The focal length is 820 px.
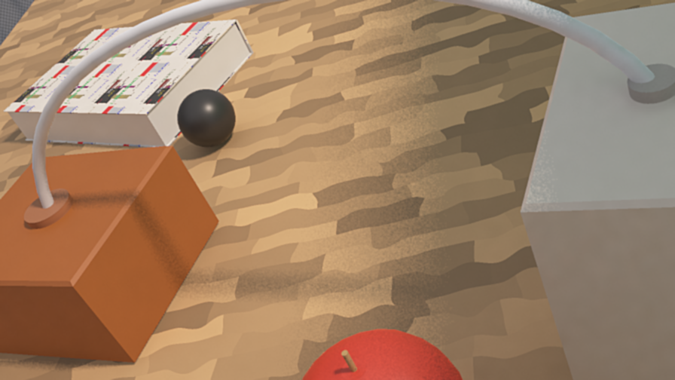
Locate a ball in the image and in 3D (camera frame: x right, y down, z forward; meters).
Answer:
(206,117), at (-0.093, -0.051, 0.585)

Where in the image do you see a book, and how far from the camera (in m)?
[135, 85], 0.664 m

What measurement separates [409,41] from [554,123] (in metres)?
0.336

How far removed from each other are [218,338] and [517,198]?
7.15 inches

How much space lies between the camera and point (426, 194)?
48.1cm

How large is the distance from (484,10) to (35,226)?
1.169 feet

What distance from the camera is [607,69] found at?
31.6 cm

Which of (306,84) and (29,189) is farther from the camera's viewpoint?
(306,84)

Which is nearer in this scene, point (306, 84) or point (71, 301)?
point (71, 301)

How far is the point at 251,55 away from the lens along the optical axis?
70.8 cm

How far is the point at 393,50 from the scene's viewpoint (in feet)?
2.047

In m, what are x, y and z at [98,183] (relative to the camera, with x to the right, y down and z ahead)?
(-0.143, -0.004, 0.492)

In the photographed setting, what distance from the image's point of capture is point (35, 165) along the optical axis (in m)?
0.463

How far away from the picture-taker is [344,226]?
1.597 feet

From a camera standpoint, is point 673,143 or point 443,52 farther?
point 443,52

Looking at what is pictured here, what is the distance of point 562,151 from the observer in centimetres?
28.9

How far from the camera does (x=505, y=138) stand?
0.494 m

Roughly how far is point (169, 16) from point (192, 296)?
0.616 feet

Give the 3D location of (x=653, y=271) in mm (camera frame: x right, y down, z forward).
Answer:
(106, 27, 276)
